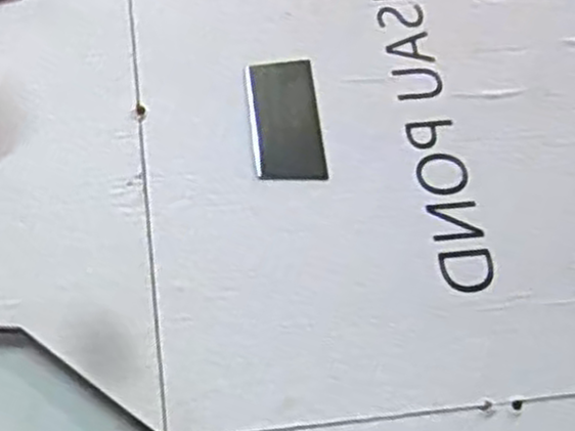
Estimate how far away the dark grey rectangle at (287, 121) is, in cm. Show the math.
Opposite edges: (280, 61), (294, 182)
Actual span ≈ 4.2 cm
Span in pixels = √((294 - 280)² + (182 - 61)²) = 122 px
Focal length ≈ 810 px
Distance from the camera = focal length · actual span / span in pixels = 810 · 4.2 / 122 = 27.9 cm
